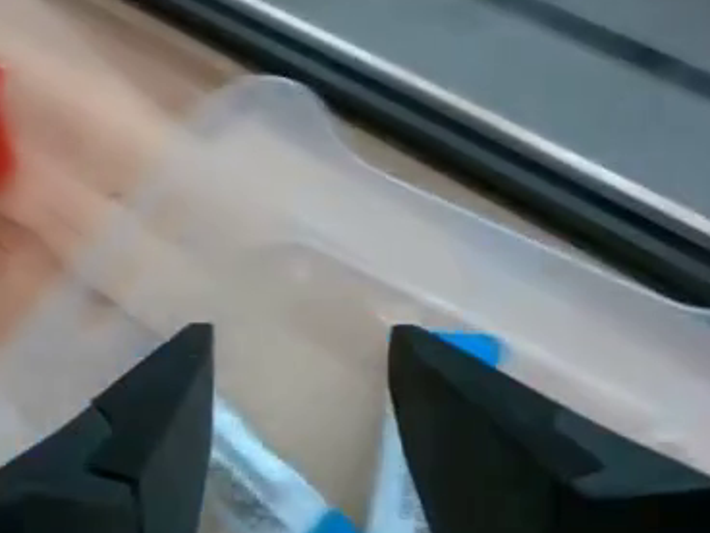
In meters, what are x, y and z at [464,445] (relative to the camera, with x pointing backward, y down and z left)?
(-0.083, 0.023, -0.013)

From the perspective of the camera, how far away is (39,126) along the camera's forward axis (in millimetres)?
281

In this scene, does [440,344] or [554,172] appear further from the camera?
[554,172]

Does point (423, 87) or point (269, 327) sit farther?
point (423, 87)

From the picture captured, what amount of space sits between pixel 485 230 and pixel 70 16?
242 millimetres

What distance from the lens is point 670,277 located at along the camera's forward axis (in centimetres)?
24.7

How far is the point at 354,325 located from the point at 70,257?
0.122 meters

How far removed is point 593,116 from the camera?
3.980 ft

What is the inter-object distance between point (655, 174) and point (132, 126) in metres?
1.073

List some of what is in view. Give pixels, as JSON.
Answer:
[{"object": "clear bin", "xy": [282, 124]}]

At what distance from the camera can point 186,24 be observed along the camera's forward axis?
0.309 m

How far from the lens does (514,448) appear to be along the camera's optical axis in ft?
0.236

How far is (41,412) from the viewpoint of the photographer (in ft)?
0.721

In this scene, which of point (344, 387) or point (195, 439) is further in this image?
point (344, 387)

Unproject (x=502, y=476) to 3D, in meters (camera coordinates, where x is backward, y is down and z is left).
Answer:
(-0.074, 0.024, -0.016)

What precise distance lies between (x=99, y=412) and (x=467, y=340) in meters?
0.173

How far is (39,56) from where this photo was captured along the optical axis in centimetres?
30.1

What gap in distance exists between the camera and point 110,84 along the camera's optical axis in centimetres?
29.4
